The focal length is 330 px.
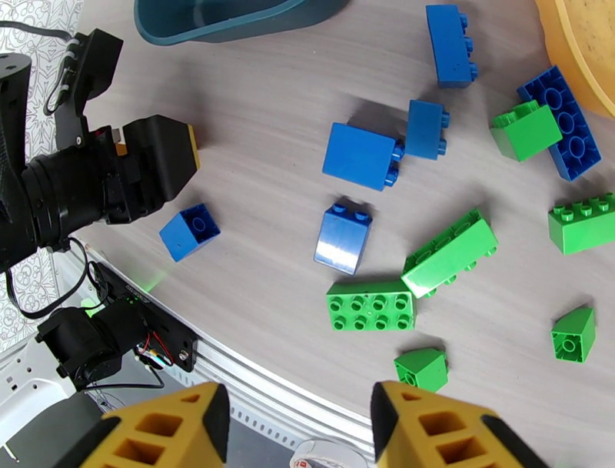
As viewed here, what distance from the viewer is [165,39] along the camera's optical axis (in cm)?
16.4

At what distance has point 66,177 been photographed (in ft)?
0.513

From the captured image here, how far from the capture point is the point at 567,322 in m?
0.169

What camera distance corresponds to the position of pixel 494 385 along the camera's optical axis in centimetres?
21.7

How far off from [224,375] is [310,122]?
28.8cm

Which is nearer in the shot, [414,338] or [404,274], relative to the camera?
[404,274]

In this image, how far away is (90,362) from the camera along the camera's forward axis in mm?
262

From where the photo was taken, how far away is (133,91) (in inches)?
10.74

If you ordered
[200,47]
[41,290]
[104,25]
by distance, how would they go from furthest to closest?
[41,290] > [104,25] > [200,47]

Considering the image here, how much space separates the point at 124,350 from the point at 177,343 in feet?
0.227

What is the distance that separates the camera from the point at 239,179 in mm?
253

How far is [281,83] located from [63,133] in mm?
168

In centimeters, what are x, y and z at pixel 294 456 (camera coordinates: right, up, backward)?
(-1.3, -25.3, -30.9)

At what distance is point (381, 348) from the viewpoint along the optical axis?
25.0 centimetres

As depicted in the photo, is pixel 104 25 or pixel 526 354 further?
pixel 104 25

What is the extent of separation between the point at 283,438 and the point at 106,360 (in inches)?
9.02

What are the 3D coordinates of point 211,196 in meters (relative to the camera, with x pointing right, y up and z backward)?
(-0.081, 0.035, -0.270)
